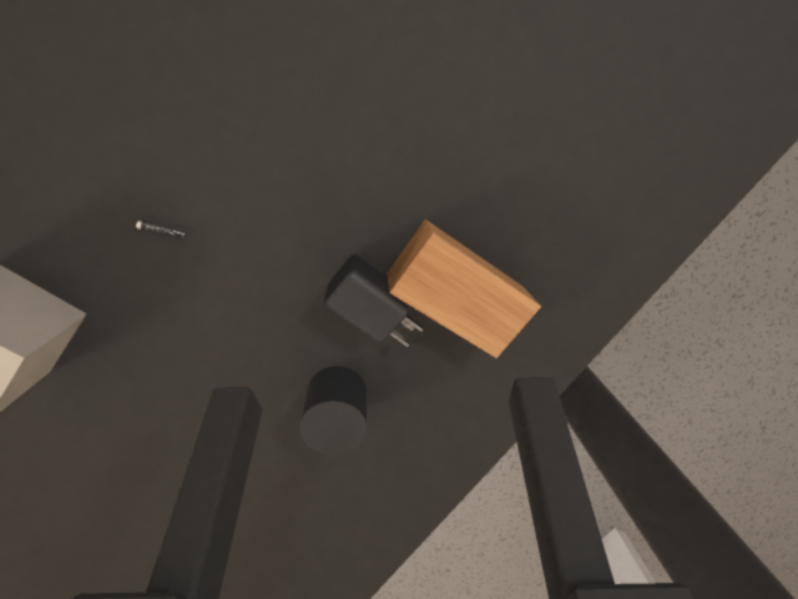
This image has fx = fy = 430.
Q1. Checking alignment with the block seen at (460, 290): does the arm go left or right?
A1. Right

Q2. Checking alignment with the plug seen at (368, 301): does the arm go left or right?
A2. Left

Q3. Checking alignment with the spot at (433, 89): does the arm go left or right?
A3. Right

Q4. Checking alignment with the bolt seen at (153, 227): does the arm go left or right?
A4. Left

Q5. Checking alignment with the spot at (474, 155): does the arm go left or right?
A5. Right

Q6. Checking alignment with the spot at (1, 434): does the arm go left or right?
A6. Left

